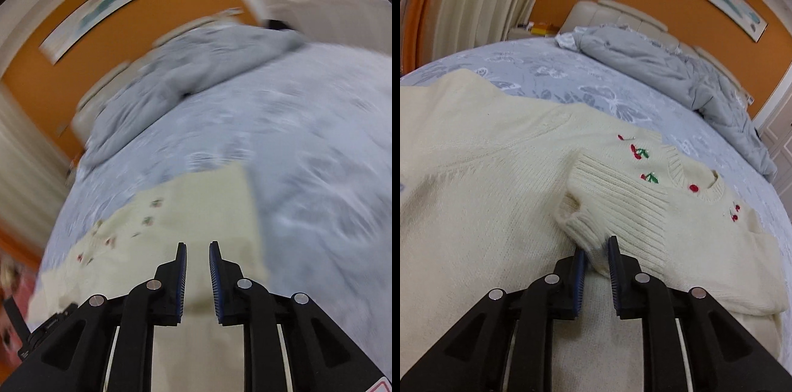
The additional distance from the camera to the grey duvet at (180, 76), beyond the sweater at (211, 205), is 450 mm.
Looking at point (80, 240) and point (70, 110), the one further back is point (70, 110).
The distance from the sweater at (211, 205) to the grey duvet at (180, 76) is 712 mm.
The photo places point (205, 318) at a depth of 152 mm.
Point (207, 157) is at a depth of 347 mm.
